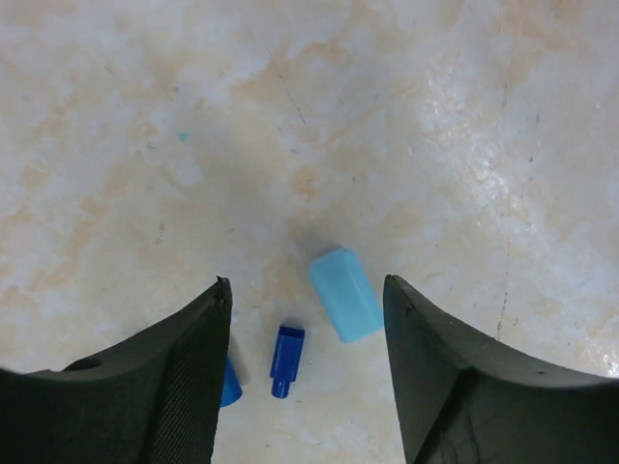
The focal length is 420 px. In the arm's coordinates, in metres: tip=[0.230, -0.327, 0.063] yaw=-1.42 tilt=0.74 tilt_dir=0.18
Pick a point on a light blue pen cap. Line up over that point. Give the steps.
Light blue pen cap: pixel (338, 279)
Going straight down, the gripper lands at: (313, 264)
Gap right in the picture ≈ 0.011 m
Gap up in the picture ≈ -0.007 m
Picture right, in the arm's axes = (cos(yaw), sin(yaw)) = (cos(-1.42), sin(-1.42)) = (0.150, -0.989)
Picture up, in the arm's axes = (-sin(yaw), cos(yaw)) = (0.989, 0.150)
Move = gap right · picture right + gap up · picture up = 0.011 · (0.150, -0.989) + (-0.007) · (0.989, 0.150) = (-0.005, -0.012) m
New position = tip + move = (0.230, -0.327) + (-0.005, -0.012) = (0.225, -0.339) m
Distance to move = √((-0.005)² + (-0.012)²) = 0.013 m
Lined up before moving (within 0.02 m)? 0.013 < 0.02, so yes
